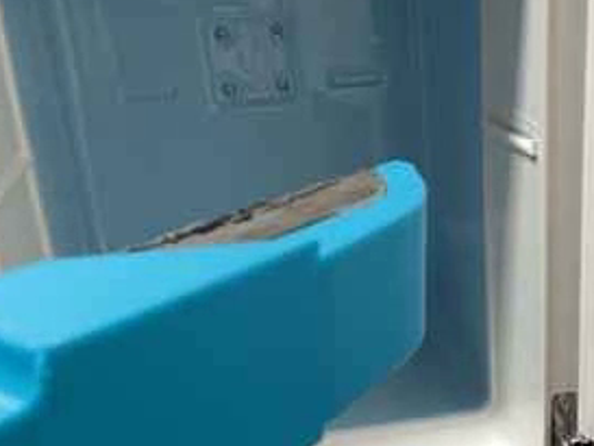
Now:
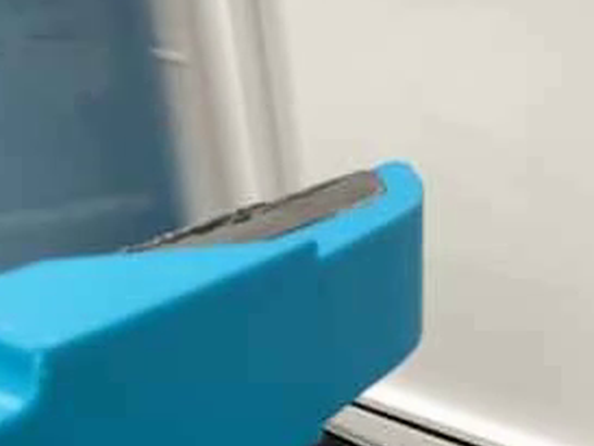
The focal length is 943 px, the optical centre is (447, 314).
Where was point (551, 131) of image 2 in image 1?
out of view
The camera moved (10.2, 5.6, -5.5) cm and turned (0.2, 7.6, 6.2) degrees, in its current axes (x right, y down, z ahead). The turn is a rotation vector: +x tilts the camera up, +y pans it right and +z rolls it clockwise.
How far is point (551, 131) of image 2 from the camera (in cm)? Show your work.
Same point in image 1: out of view, so can't triangulate
Depth by eye ≈ 32.5 cm
